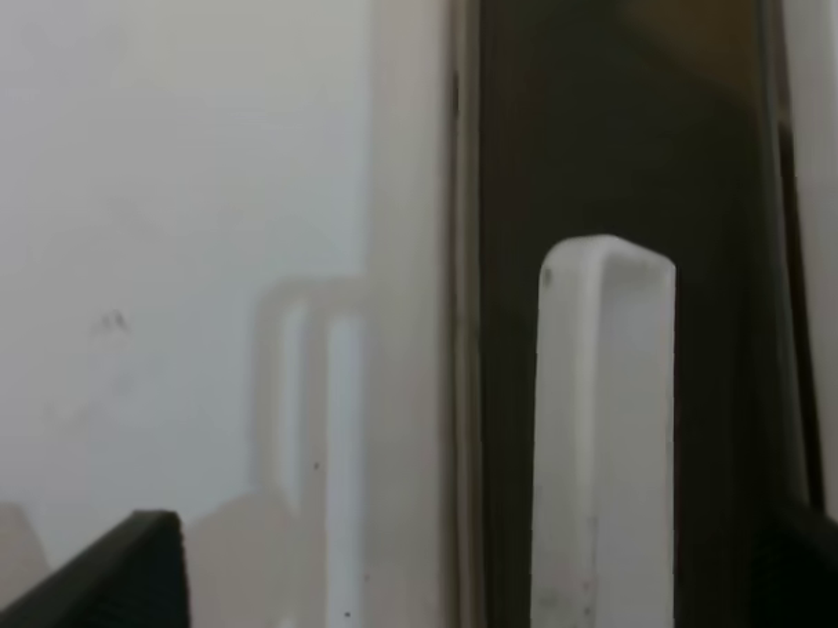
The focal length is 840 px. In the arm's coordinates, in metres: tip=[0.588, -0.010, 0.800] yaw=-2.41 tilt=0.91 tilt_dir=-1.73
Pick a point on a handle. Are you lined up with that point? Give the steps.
Handle: at (603, 457)
Where the gripper would land if lowered vertically: (211, 514)
Gap right in the image ≈ 0.040 m
Gap up in the image ≈ 0.011 m
Image right, in the arm's axes = (cos(yaw), sin(yaw)) = (cos(-2.41), sin(-2.41)) = (-0.744, -0.668)
Image up, in the arm's axes = (-sin(yaw), cos(yaw)) = (0.668, -0.744)
Move = gap right · image right + gap up · image up = 0.040 · (-0.744, -0.668) + 0.011 · (0.668, -0.744) = (-0.022, -0.035) m
Goal = tip + move = (0.588, -0.010) + (-0.022, -0.035) = (0.566, -0.045) m
Distance to move = √((-0.022)² + (-0.035)²) = 0.041 m
Lined up (within 0.02 m)? 0.041 ≥ 0.02, so no
